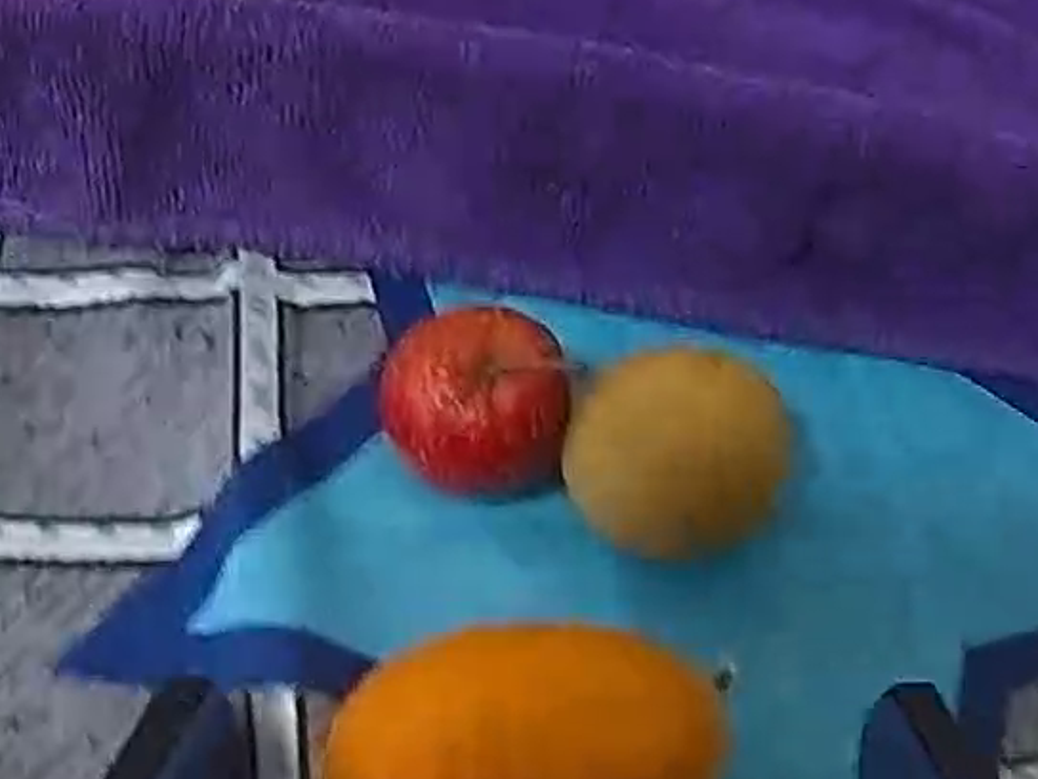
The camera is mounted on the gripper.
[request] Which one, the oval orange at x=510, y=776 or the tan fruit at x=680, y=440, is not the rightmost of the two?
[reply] the oval orange
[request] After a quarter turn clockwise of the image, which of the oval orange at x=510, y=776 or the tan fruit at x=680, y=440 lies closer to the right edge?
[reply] the tan fruit
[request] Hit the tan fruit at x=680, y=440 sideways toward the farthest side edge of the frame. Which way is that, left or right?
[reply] left
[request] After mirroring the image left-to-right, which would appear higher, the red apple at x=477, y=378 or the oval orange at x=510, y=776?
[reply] the red apple
